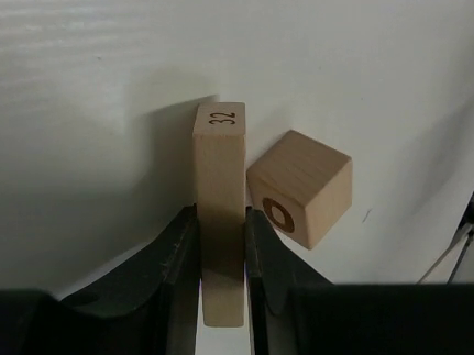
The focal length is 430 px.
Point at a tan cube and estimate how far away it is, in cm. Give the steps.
Pixel: (299, 181)
Endpoints: (267, 152), (340, 216)
Apparent size = √((340 − 267)² + (216 − 152)²) = 97 px
Actual size ≈ 3.9 cm
Depth = focal length × actual size ÷ apparent size = 430 × 3.9 ÷ 97 = 17.3 cm
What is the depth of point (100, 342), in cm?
4.7
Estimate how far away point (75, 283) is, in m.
0.126
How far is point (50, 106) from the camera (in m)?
0.098
